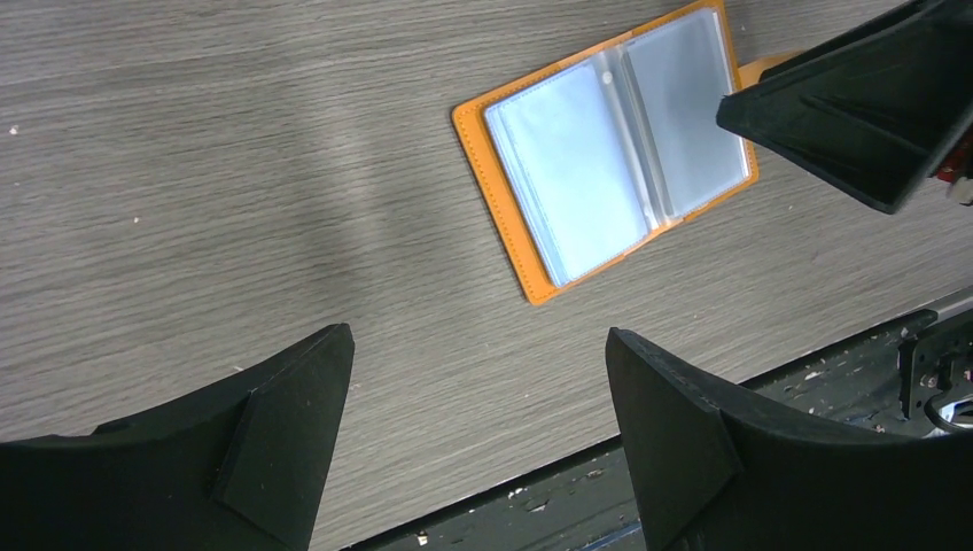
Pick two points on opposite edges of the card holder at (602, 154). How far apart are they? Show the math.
True span ~ 10.2 cm
Opposite edges: (581, 52), (660, 233)
Span in pixels = sqrt((660 - 581)**2 + (233 - 52)**2) = 197 px
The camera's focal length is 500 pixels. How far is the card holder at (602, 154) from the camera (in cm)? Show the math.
Distance from the camera = focal length * true span / span in pixels = 500 * 10.2 / 197 = 25.9 cm
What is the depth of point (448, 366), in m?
0.248
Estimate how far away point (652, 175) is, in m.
0.256
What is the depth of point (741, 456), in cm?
7.2
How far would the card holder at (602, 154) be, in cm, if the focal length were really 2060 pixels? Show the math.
Distance from the camera = focal length * true span / span in pixels = 2060 * 10.2 / 197 = 106.7 cm
